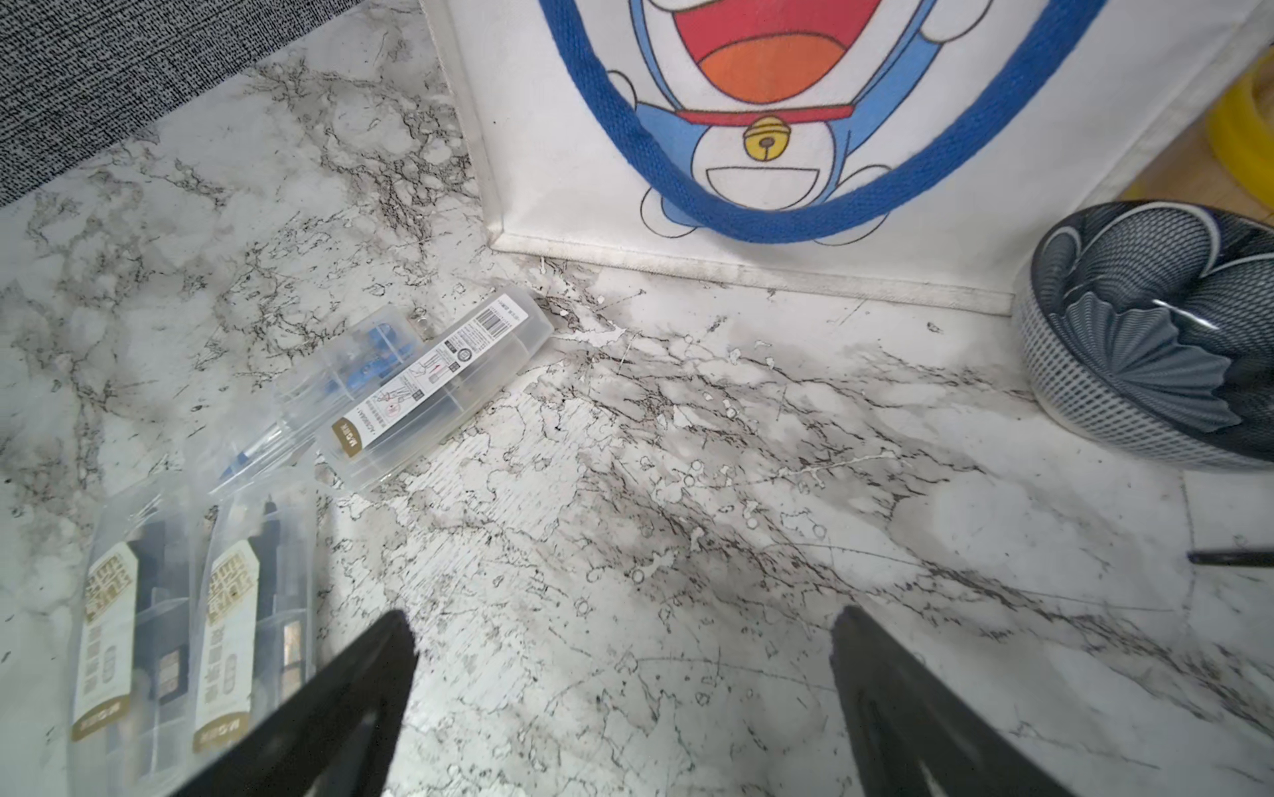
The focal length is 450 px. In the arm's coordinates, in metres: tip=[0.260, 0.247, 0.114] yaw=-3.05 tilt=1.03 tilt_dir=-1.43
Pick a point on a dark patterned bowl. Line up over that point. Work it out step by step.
Dark patterned bowl: pixel (1143, 305)
Where the gripper would land: (645, 665)
Error right in the image ≈ 0.238 m
Error up in the image ≈ 0.135 m
Image right, in the arm's axes = (cos(yaw), sin(yaw)) = (cos(-3.05), sin(-3.05)) = (-0.996, -0.091)
Image up, in the arm's axes = (-sin(yaw), cos(yaw)) = (0.091, -0.996)
Move = error right × image right + error up × image up = 0.238 × (-0.996, -0.091) + 0.135 × (0.091, -0.996) = (-0.225, -0.156) m
Target = tip + move = (0.260, 0.247) + (-0.225, -0.156) = (0.035, 0.091) m
Length of the move = √((-0.225)² + (-0.156)²) = 0.274 m
Lined up before the move (within 0.02 m)? 0.274 ≥ 0.02, so no
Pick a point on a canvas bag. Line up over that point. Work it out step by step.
Canvas bag: pixel (856, 147)
Where the gripper would land: (645, 665)
Error right in the image ≈ 0.098 m
Error up in the image ≈ 0.175 m
Image right, in the arm's axes = (cos(yaw), sin(yaw)) = (cos(-3.05), sin(-3.05)) = (-0.996, -0.091)
Image up, in the arm's axes = (-sin(yaw), cos(yaw)) = (0.091, -0.996)
Move = error right × image right + error up × image up = 0.098 × (-0.996, -0.091) + 0.175 × (0.091, -0.996) = (-0.082, -0.183) m
Target = tip + move = (0.260, 0.247) + (-0.082, -0.183) = (0.178, 0.064) m
Length of the move = √((-0.082)² + (-0.183)²) = 0.201 m
Lined up before the move (within 0.02 m)? 0.201 ≥ 0.02, so no
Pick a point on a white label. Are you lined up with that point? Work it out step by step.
White label: pixel (475, 336)
Where the gripper would land: (645, 665)
Error right in the image ≈ -0.088 m
Error up in the image ≈ 0.144 m
Image right, in the arm's axes = (cos(yaw), sin(yaw)) = (cos(-3.05), sin(-3.05)) = (-0.996, -0.091)
Image up, in the arm's axes = (-sin(yaw), cos(yaw)) = (0.091, -0.996)
Move = error right × image right + error up × image up = -0.088 × (-0.996, -0.091) + 0.144 × (0.091, -0.996) = (0.101, -0.135) m
Target = tip + move = (0.260, 0.247) + (0.101, -0.135) = (0.361, 0.112) m
Length of the move = √(0.101² + (-0.135)²) = 0.169 m
Lined up (within 0.02 m)? 0.169 ≥ 0.02, so no
